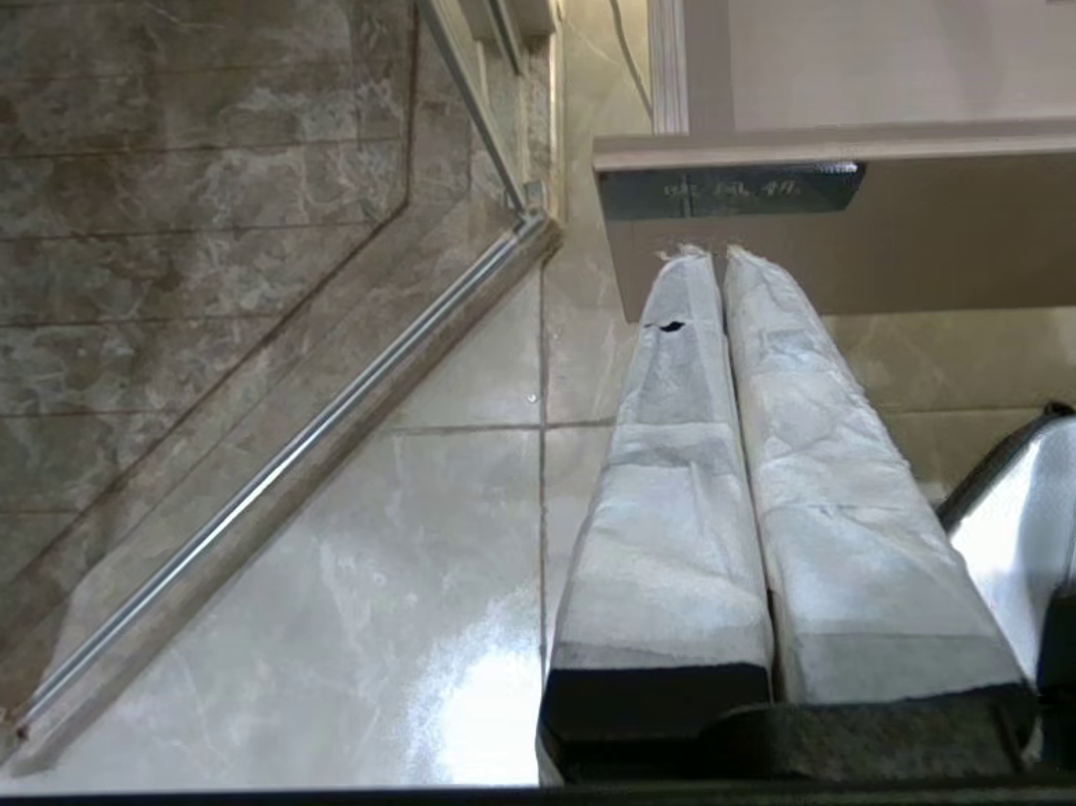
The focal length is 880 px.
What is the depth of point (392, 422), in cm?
71.3
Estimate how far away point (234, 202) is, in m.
0.74
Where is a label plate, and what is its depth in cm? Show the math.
Position in the image: (731, 190)
Endpoints: (600, 196), (861, 185)
Apparent size = sqrt((861 - 600)**2 + (196 - 185)**2) = 261 px
Actual size ~ 9.7 cm
Distance = focal length * actual size / apparent size = 880 * 9.7 / 261 = 32.7 cm
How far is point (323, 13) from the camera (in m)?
0.79
